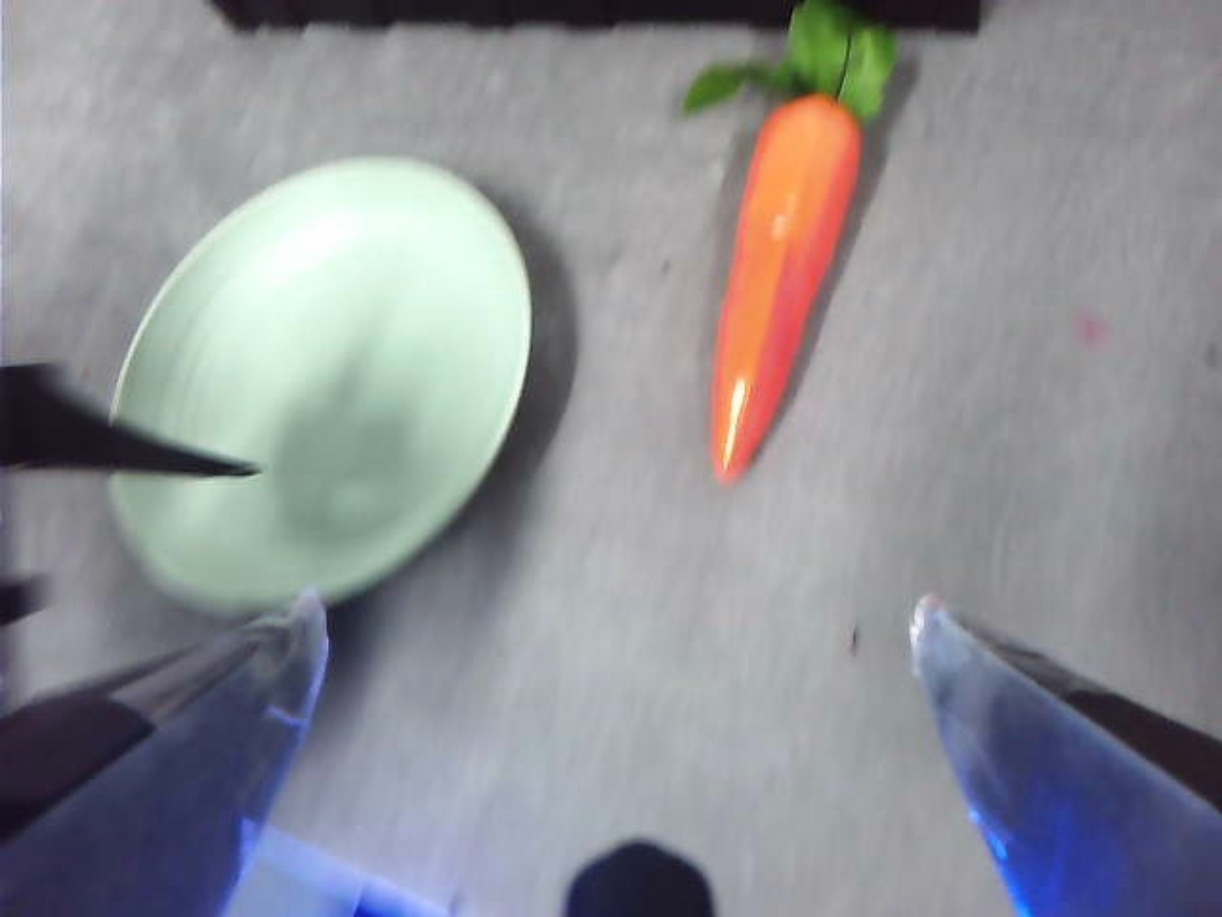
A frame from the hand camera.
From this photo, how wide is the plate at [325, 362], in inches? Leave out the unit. 8.0
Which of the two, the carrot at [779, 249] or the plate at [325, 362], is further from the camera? plate
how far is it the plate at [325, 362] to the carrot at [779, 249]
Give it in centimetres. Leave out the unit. 21.0
